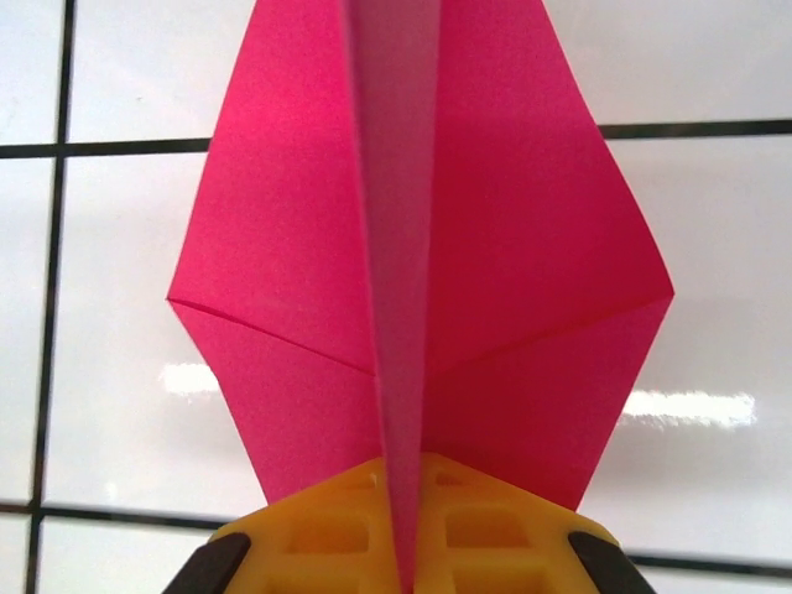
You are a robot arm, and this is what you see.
What is the remaining forward travel for the fingers to reach the paper plane located at [286, 285]?

Approx. 0.6 in

sideways and vertical correction to aim the gripper at the paper plane located at [286, 285]?

0.9 in to the left; 1.3 in up

